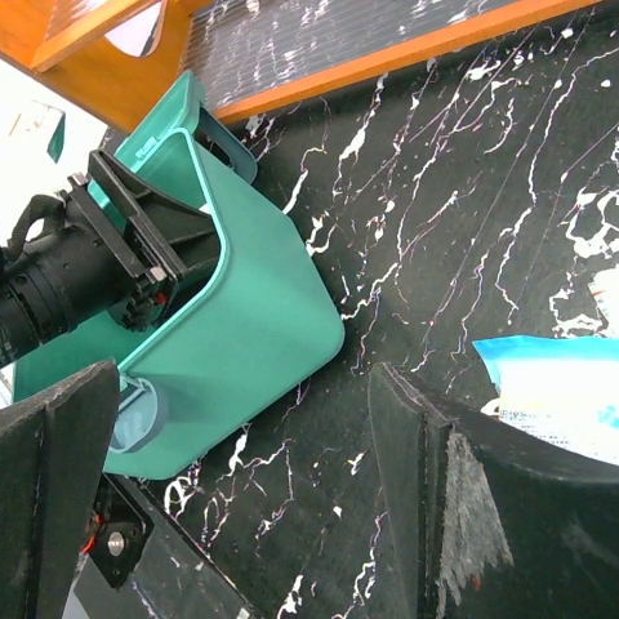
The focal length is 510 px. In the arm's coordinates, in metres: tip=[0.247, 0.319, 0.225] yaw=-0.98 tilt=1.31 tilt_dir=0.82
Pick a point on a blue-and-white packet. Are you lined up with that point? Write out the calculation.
Blue-and-white packet: at (579, 387)
Going straight down, the gripper lands at: (465, 433)
Error right in the image ≈ 0.067 m
Error up in the image ≈ 0.015 m
Image right, in the arm's axes = (cos(yaw), sin(yaw)) = (cos(-0.98), sin(-0.98)) = (0.557, -0.830)
Image up, in the arm's axes = (-sin(yaw), cos(yaw)) = (0.830, 0.557)
Move = error right · image right + error up · image up = 0.067 · (0.557, -0.830) + 0.015 · (0.830, 0.557) = (0.050, -0.047) m
New position = tip + move = (0.247, 0.319) + (0.050, -0.047) = (0.297, 0.272) m
Length of the move = √(0.050² + (-0.047)²) = 0.069 m
Lined up (within 0.02 m)? 0.069 ≥ 0.02, so no
